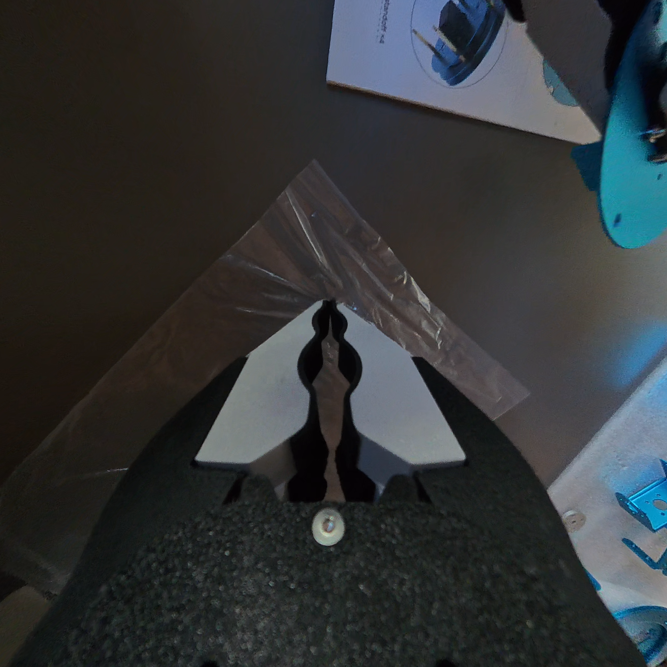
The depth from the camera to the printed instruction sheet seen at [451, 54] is 12.9 centimeters.
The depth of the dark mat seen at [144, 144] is 12.6 centimeters.
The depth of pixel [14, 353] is 14.4 centimeters.
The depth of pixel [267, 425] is 7.2 centimeters.
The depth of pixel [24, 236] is 13.0 centimeters.
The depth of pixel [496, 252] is 16.0 centimeters.
